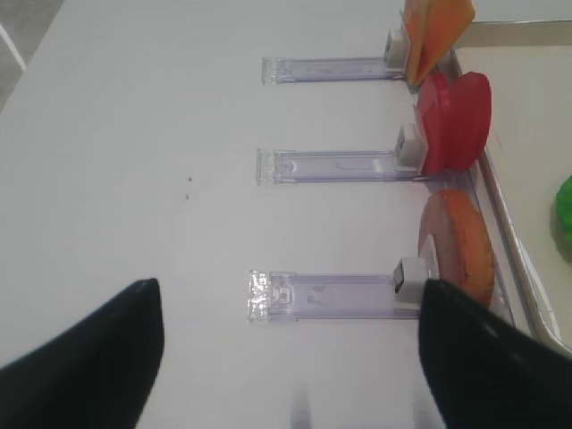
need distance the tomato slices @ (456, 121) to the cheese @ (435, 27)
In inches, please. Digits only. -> 5.1
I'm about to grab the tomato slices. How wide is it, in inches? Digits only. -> 2.3
